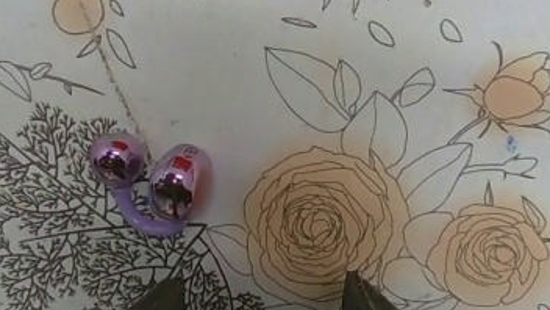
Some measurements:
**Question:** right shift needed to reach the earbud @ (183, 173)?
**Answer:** no

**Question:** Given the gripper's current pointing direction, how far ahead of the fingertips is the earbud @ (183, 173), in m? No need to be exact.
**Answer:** 0.02

